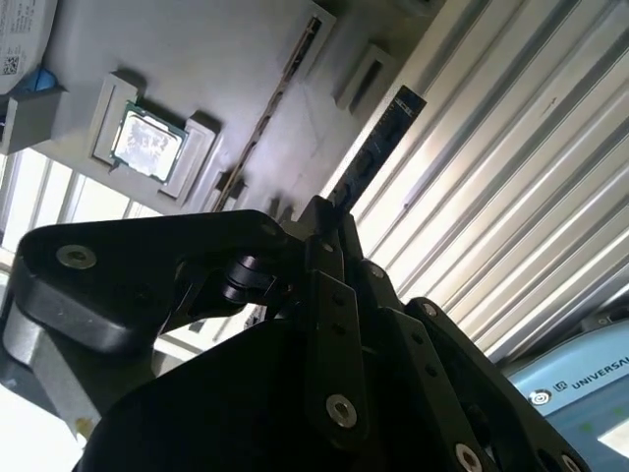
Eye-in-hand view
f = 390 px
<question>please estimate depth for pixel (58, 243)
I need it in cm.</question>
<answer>7.4cm.</answer>
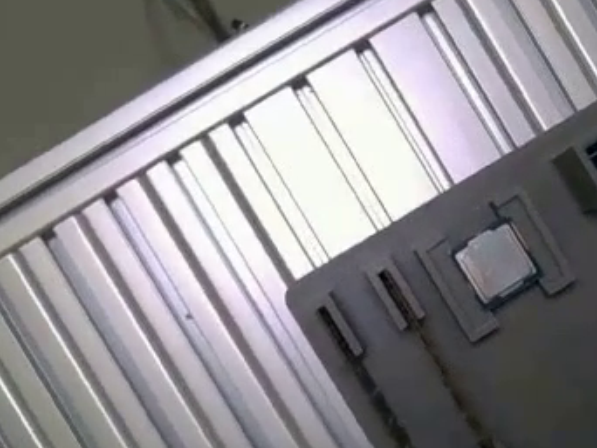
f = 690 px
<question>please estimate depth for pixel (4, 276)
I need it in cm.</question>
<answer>39.2cm.</answer>
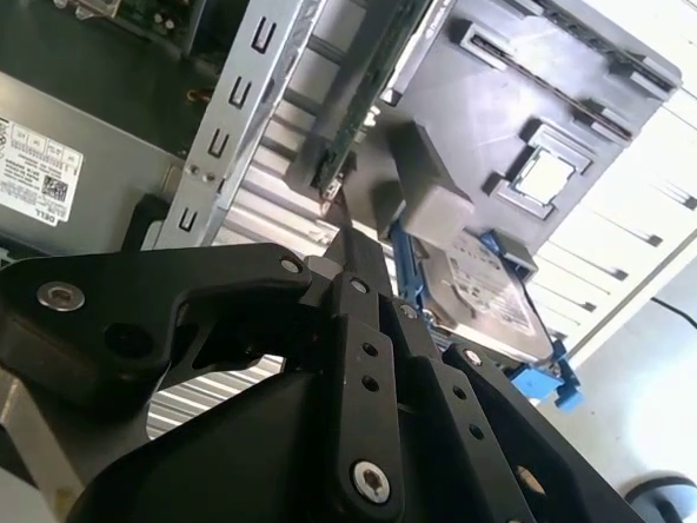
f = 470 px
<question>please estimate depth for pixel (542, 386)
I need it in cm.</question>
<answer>26.8cm.</answer>
